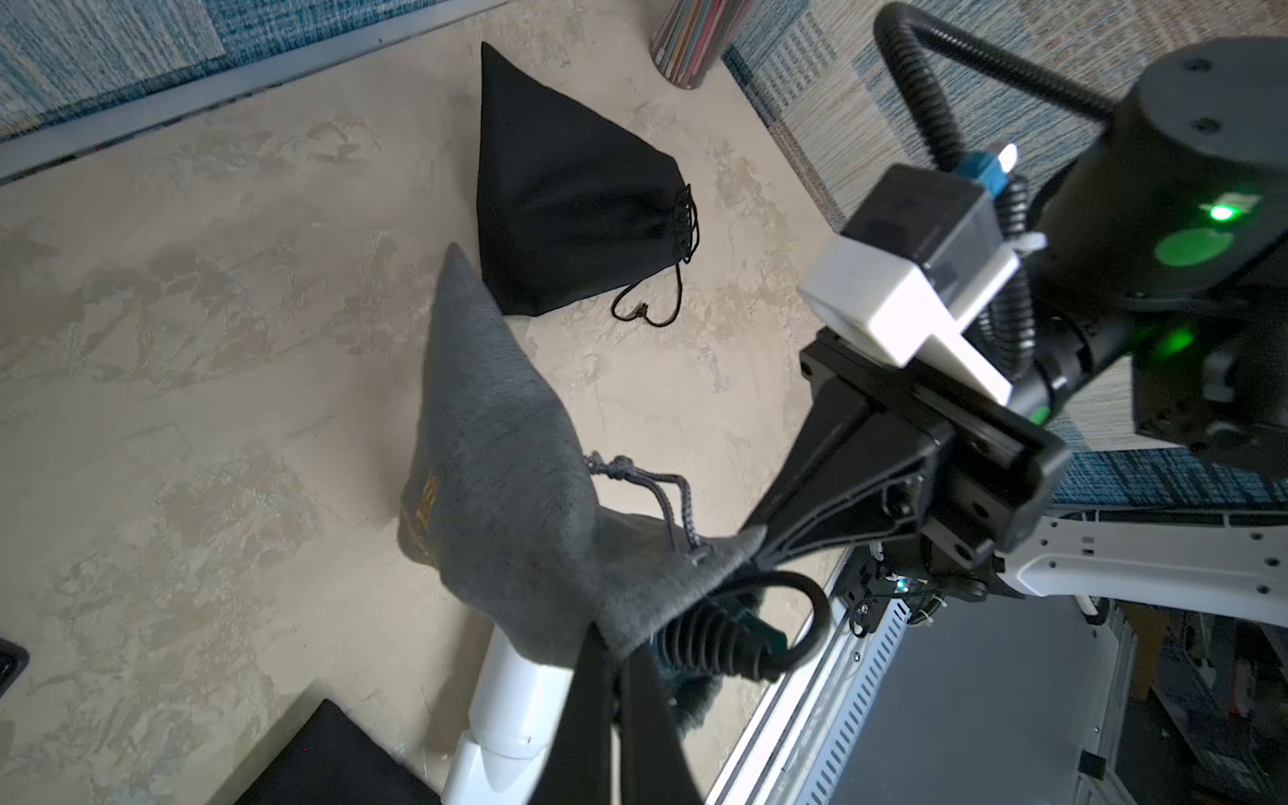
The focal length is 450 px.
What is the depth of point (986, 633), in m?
0.612
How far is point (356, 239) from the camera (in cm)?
38.4
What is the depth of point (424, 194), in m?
0.416
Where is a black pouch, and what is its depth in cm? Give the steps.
Pixel: (587, 216)
Endpoints: (478, 181), (689, 188)
Span in the image = √((689 − 478)² + (188 − 181)²) = 211 px
Real span ≈ 19.3 cm
Distance from the camera = focal length × real span / span in the image = 450 × 19.3 / 211 = 41.2 cm
